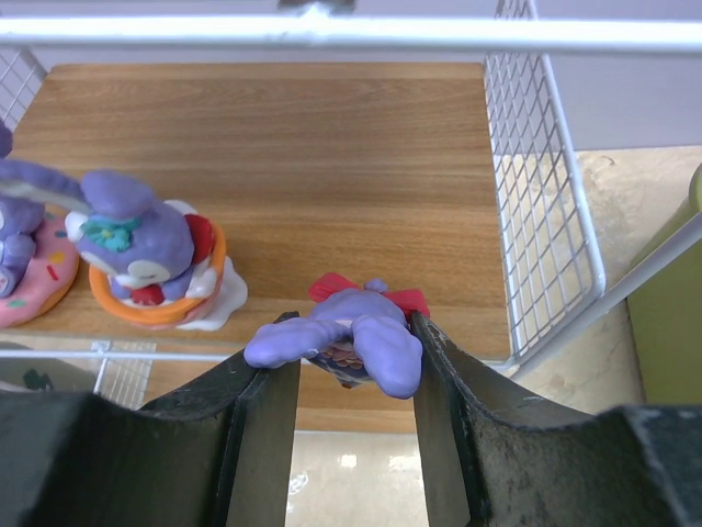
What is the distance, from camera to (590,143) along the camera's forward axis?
0.545 meters

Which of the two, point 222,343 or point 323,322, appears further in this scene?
point 222,343

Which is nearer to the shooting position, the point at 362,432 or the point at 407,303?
the point at 407,303

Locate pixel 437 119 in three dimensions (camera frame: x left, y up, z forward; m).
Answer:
(-0.045, 0.087, 0.249)

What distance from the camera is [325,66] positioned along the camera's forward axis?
277 millimetres

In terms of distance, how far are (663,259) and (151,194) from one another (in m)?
0.129

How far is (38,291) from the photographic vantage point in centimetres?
19.2

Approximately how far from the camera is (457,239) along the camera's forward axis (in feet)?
0.693

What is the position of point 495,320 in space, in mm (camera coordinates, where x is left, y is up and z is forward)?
(-60, -22, 192)

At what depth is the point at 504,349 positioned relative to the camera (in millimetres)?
186

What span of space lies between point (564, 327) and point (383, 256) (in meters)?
0.090

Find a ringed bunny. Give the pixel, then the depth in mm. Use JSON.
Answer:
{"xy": [147, 258], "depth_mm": 138}

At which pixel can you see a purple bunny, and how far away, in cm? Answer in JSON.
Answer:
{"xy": [349, 340], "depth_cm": 11.9}

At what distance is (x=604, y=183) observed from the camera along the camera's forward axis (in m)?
0.531

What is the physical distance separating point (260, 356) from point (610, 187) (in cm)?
55.8

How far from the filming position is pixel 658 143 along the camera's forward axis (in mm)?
548

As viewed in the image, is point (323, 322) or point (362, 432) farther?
point (362, 432)

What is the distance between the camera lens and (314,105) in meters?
0.260

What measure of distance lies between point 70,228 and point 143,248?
23 mm
